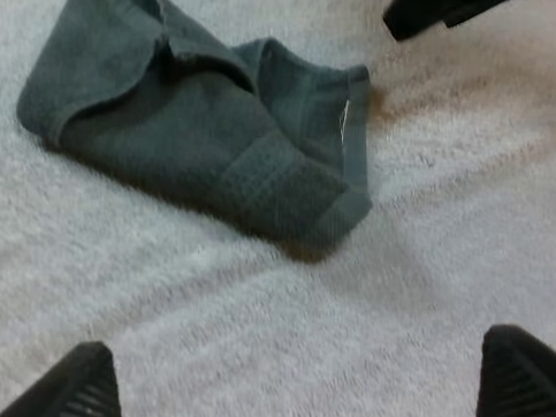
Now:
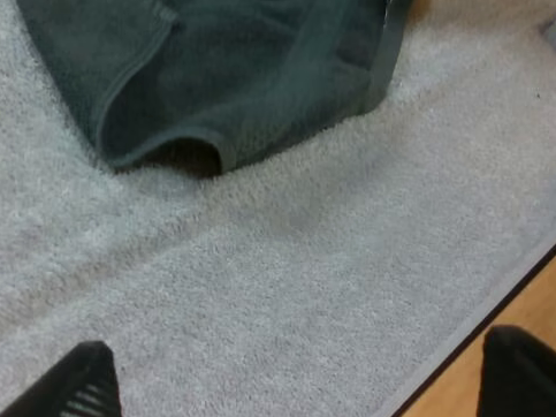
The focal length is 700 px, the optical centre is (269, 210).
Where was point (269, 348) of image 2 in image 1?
[358, 370]
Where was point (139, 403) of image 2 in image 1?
[231, 407]
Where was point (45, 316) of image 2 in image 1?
[152, 320]
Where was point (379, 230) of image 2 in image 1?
[474, 271]
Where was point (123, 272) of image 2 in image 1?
[224, 289]
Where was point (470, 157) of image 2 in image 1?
out of view
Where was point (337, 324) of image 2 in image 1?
[429, 354]
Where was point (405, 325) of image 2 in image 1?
hidden
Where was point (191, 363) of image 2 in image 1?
[282, 375]
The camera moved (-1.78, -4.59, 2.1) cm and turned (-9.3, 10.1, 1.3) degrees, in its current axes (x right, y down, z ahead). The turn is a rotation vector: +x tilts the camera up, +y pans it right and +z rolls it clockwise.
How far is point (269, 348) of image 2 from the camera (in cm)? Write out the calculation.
Match in image 1: (358, 370)
Lens distortion: small
Corrected for the turn = (358, 370) rotated by (9.3, -10.1, -1.3) degrees = (235, 252)
Parallax in y = 252 - 348 = -96 px
Pixels from centre = 252 - 210 = 42 px
Depth = (focal length * move down - pixels from centre * move ahead) / parallax = (700 * (-4.59) - 42 * 2.1) / (-96) = (-3213 - 88.2) / (-96) = -3301.2 / (-96) = 34.4 cm
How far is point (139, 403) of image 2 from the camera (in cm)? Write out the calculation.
Match in image 1: (231, 407)
Lens distortion: small
Corrected for the turn = (231, 407) rotated by (9.3, -10.1, -1.3) degrees = (111, 294)
Parallax in y = 294 - 403 = -109 px
Pixels from centre = 294 - 210 = 84 px
Depth = (focal length * move down - pixels from centre * move ahead) / parallax = (700 * (-4.59) - 84 * 2.1) / (-109) = (-3213 - 176.4) / (-109) = -3389.4 / (-109) = 31.1 cm
